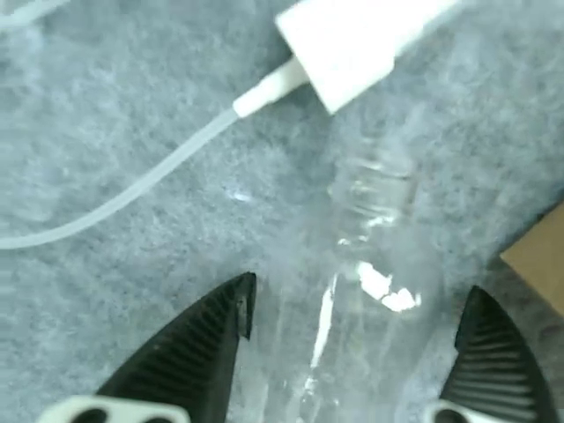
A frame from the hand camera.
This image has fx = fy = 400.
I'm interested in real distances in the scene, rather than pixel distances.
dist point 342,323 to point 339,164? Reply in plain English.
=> ~4.7 cm
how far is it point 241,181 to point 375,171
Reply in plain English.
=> 3.6 cm or so.
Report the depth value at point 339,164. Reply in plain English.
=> It's 10.6 cm away.
